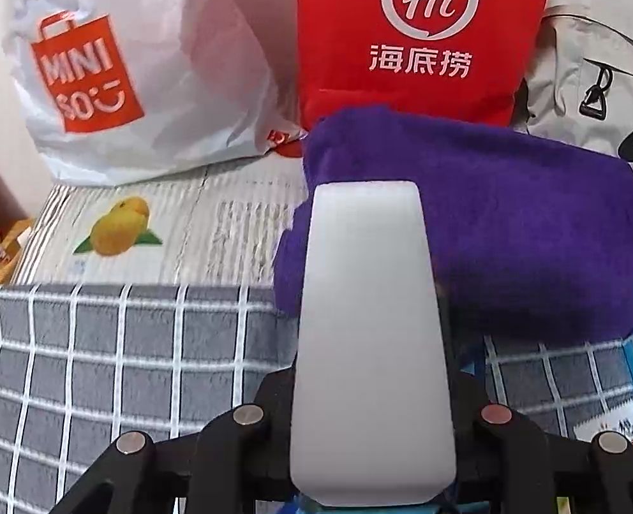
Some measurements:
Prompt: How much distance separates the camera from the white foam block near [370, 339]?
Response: 0.077 metres

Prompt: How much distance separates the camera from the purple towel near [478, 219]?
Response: 0.309 metres

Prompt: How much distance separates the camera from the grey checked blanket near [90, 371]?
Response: 0.228 metres

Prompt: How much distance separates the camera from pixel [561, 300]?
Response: 0.241 metres

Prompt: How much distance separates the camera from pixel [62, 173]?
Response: 0.335 metres

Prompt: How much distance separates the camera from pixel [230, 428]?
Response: 0.075 metres

